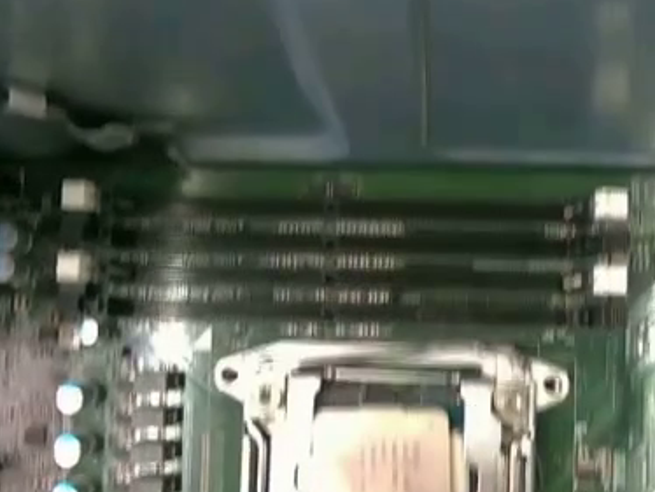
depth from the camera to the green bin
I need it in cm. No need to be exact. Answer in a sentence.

This photo doesn't show any green bin.

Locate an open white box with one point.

I can't see the open white box here.

